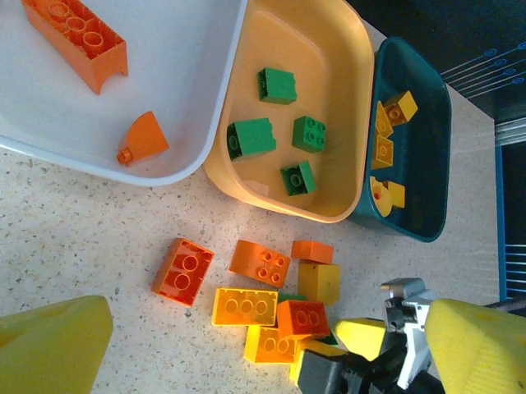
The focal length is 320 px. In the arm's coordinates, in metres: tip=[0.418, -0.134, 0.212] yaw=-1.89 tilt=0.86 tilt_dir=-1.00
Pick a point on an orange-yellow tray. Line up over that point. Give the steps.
Orange-yellow tray: at (329, 50)
Where the gripper would land: (121, 272)
Error right in the picture ~ 0.213 m
Error up in the picture ~ 0.259 m
Picture right, in the arm's axes = (cos(yaw), sin(yaw)) = (cos(-1.89), sin(-1.89)) = (-0.314, -0.949)
Picture up, in the arm's axes = (-sin(yaw), cos(yaw)) = (0.949, -0.314)
Move = error right * picture right + error up * picture up = 0.213 * (-0.314, -0.949) + 0.259 * (0.949, -0.314) = (0.179, -0.283) m
Target = tip + move = (0.418, -0.134) + (0.179, -0.283) = (0.597, -0.417) m
Distance to move = sqrt(0.179**2 + (-0.283)**2) = 0.335 m
Lined up before the move (within 0.02 m)? 0.335 >= 0.02, so no
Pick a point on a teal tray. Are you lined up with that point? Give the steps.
Teal tray: at (427, 163)
Where the gripper would land: (121, 272)
Error right in the picture ~ 0.384 m
Error up in the picture ~ 0.138 m
Picture right, in the arm's axes = (cos(yaw), sin(yaw)) = (cos(-1.89), sin(-1.89)) = (-0.314, -0.949)
Picture up, in the arm's axes = (-sin(yaw), cos(yaw)) = (0.949, -0.314)
Move = error right * picture right + error up * picture up = 0.384 * (-0.314, -0.949) + 0.138 * (0.949, -0.314) = (0.010, -0.408) m
Target = tip + move = (0.418, -0.134) + (0.010, -0.408) = (0.428, -0.542) m
Distance to move = sqrt(0.010**2 + (-0.408)**2) = 0.408 m
Lined up (within 0.02 m)? 0.408 >= 0.02, so no
